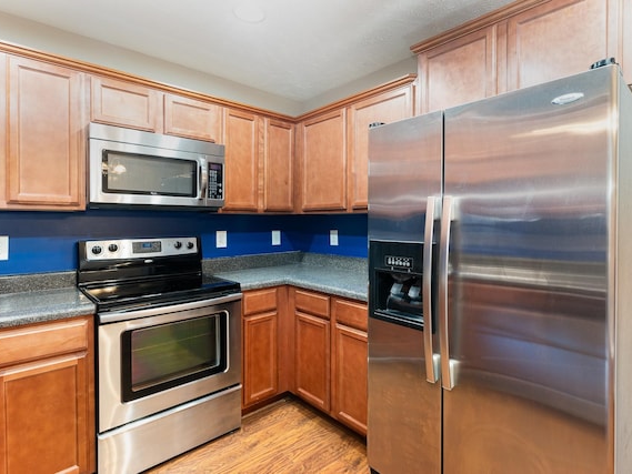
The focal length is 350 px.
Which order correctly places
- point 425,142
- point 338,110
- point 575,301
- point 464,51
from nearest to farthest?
point 575,301 → point 425,142 → point 464,51 → point 338,110

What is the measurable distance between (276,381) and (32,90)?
7.44 feet

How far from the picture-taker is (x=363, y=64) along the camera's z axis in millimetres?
2632

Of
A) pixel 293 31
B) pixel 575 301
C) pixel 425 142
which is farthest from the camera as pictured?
pixel 293 31

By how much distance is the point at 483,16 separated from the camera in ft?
5.70

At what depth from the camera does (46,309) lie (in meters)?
1.70

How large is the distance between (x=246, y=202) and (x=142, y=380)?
1.39 metres

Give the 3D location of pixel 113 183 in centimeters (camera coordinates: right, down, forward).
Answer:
(-117, -31, 207)

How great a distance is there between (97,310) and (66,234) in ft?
2.56

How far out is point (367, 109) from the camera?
2.46 metres

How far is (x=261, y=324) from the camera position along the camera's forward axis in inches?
96.6

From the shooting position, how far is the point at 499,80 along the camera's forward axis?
1.71 meters

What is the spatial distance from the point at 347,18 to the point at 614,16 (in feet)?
4.07

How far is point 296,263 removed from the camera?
3384 mm

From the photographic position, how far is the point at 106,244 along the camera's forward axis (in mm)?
2327

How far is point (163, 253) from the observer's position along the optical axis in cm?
257

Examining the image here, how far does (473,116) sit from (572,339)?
34.2 inches

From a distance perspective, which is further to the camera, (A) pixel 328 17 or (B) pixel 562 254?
(A) pixel 328 17

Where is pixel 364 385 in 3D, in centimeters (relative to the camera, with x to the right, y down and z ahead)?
(29, 87, 207)

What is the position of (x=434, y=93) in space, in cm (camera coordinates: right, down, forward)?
(66, -80, 197)

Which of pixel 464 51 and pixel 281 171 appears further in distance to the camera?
pixel 281 171

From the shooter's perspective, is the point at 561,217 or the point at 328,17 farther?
the point at 328,17

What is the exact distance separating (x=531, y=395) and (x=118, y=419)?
1.91 metres
